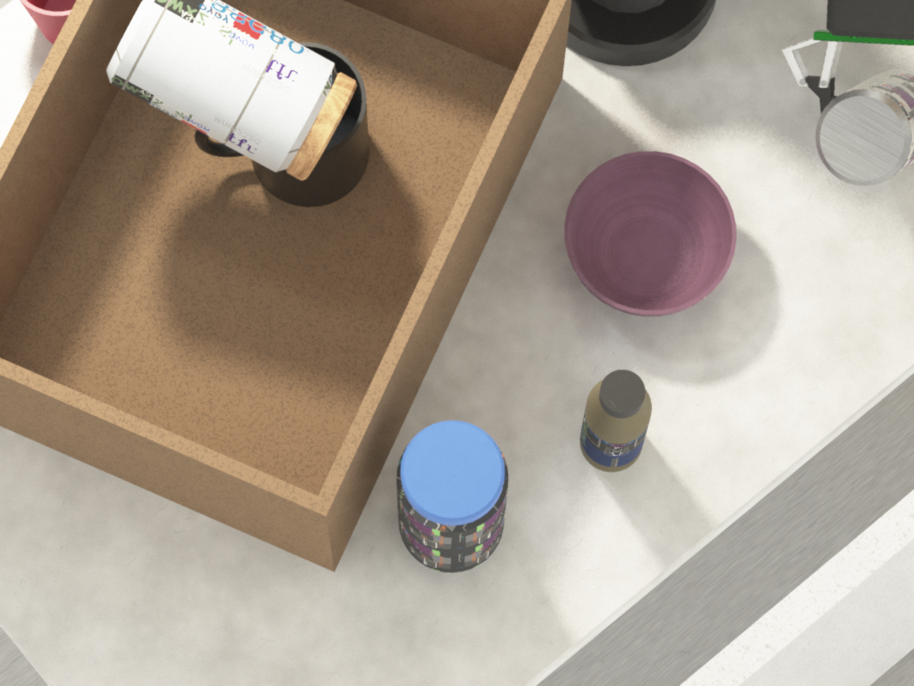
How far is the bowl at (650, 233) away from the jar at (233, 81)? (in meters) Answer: approximately 0.35 m
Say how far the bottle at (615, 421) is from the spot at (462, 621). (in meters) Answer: approximately 0.19 m
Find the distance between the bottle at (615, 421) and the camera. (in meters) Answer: approximately 1.98 m
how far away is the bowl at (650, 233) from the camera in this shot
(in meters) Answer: approximately 2.13 m
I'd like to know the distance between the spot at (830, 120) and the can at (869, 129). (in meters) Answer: approximately 0.03 m
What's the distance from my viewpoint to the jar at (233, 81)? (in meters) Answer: approximately 1.95 m
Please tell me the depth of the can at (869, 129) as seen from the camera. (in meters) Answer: approximately 2.01 m
